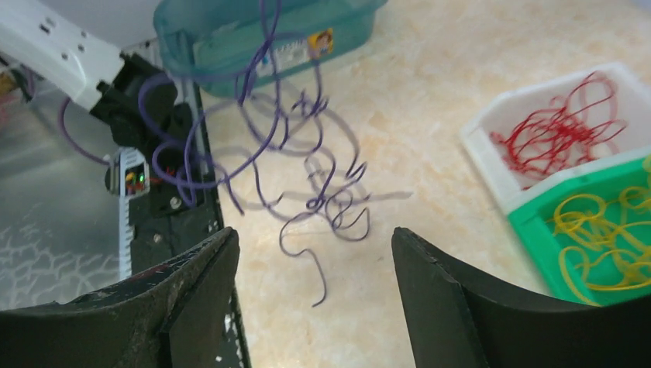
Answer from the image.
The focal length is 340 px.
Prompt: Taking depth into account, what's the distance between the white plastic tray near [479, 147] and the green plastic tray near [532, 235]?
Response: I'd say 4.5 in.

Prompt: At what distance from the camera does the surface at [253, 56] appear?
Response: I'd estimate 18.6 in.

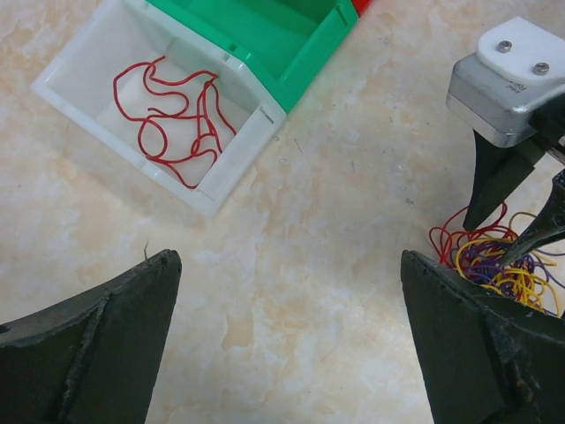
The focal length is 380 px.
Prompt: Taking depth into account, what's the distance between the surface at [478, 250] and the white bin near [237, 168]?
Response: I'd say 8.7 in.

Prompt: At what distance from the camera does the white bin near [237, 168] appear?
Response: I'd estimate 13.5 in.

